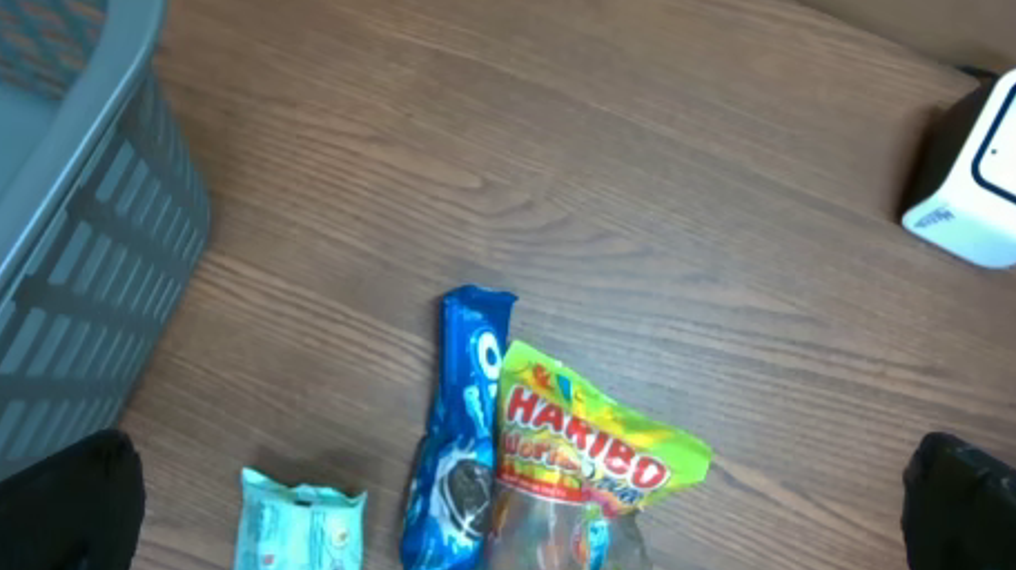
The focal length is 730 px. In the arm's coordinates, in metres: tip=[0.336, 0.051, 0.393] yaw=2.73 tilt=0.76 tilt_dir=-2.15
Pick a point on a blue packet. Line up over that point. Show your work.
Blue packet: at (448, 502)
Where the gripper would land: (418, 442)
Gap right in the picture ≈ 0.019 m
Gap up in the picture ≈ -0.034 m
Picture right, in the arm's axes = (cos(yaw), sin(yaw)) = (cos(2.73), sin(2.73)) = (-0.916, 0.400)
Picture up, in the arm's axes = (-sin(yaw), cos(yaw)) = (-0.400, -0.916)
Move = gap right · picture right + gap up · picture up = 0.019 · (-0.916, 0.400) + (-0.034) · (-0.400, -0.916) = (-0.004, 0.039) m
Goal = tip + move = (0.336, 0.051) + (-0.004, 0.039) = (0.332, 0.090) m
Distance to move = √((-0.004)² + 0.039²) = 0.039 m
Lined up to begin with (within 0.02 m)? 0.039 ≥ 0.02, so no
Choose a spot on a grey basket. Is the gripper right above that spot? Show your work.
Grey basket: at (36, 326)
Where the gripper would land: (418, 442)
Gap right in the picture ≈ -0.154 m
Gap up in the picture ≈ 0.044 m
Picture right, in the arm's axes = (cos(yaw), sin(yaw)) = (cos(2.73), sin(2.73)) = (-0.916, 0.400)
Picture up, in the arm's axes = (-sin(yaw), cos(yaw)) = (-0.400, -0.916)
Move = gap right · picture right + gap up · picture up = -0.154 · (-0.916, 0.400) + 0.044 · (-0.400, -0.916) = (0.123, -0.102) m
Goal = tip + move = (0.336, 0.051) + (0.123, -0.102) = (0.459, -0.051) m
Distance to move = √(0.123² + (-0.102)²) = 0.160 m
Lined up (within 0.02 m)? 0.160 ≥ 0.02, so no
